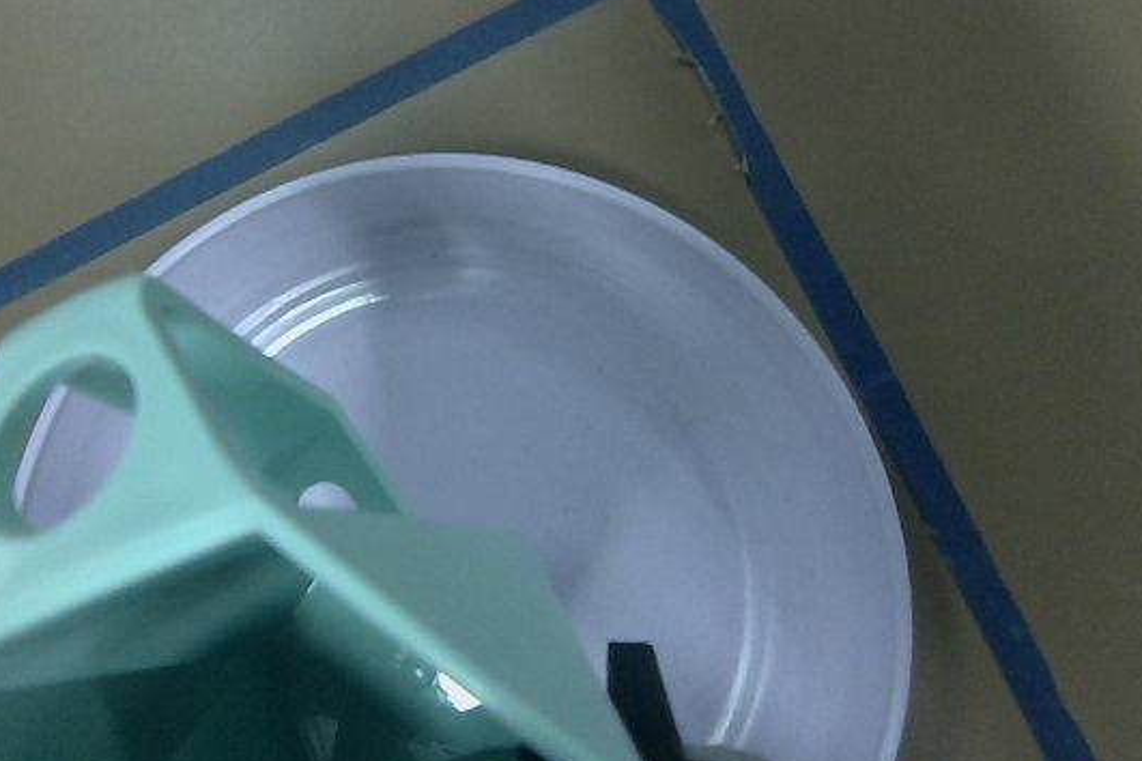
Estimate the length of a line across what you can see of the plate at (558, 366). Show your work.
Real size ≈ 16.5 cm
Edge pixels: (327, 172), (909, 673)
Size in the image = √((909 - 327)² + (673 - 172)²) = 768 px
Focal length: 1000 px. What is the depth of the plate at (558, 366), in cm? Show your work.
Distance from the camera = focal length × real size / size in the image = 1000 × 16.5 / 768 = 21.5 cm
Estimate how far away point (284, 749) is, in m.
0.18
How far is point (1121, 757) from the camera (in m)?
0.22
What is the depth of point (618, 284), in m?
0.23
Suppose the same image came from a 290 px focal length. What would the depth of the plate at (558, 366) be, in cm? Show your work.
Distance from the camera = focal length × real size / size in the image = 290 × 16.5 / 768 = 6.2 cm
